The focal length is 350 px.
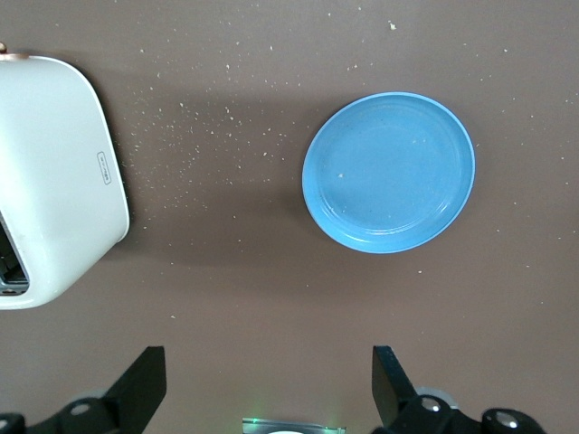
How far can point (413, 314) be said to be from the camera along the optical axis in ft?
1.723

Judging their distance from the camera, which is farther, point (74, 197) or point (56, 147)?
point (74, 197)

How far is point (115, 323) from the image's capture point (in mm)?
563

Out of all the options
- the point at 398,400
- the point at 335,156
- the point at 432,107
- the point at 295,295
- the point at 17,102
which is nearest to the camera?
the point at 398,400

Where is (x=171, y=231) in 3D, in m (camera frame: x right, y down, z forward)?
(-0.167, 0.015, 0.481)

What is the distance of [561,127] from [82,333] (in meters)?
0.740

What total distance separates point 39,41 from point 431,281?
56.5 cm

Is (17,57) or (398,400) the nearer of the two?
(398,400)

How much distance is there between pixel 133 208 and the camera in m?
0.468

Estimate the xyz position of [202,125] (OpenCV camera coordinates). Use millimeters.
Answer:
(-107, -113, 414)

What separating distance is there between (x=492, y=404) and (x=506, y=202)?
389 millimetres

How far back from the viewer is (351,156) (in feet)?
1.367

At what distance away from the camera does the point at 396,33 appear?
1.188 ft

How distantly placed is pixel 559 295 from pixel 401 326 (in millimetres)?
226

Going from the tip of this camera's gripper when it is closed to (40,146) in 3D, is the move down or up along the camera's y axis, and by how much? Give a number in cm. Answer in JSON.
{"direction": "up", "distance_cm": 12.7}

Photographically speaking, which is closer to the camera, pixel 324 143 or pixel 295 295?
pixel 324 143

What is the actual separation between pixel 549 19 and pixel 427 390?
21.69 inches

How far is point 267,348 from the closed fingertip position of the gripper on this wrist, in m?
0.433

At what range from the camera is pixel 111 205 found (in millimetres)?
413

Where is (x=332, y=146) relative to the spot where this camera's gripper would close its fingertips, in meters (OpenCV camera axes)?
(0.057, -0.149, 0.246)

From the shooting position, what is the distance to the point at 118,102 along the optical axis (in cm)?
40.6

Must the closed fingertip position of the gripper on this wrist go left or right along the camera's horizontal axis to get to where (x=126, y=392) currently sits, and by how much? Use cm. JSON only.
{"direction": "left", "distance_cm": 4.5}

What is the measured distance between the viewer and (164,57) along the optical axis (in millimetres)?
383

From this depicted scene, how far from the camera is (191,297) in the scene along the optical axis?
531mm

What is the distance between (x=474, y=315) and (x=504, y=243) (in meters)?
0.124

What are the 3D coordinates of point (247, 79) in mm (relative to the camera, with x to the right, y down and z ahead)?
(-50, -158, 389)

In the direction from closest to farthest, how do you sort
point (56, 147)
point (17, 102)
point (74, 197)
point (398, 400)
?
1. point (398, 400)
2. point (17, 102)
3. point (56, 147)
4. point (74, 197)
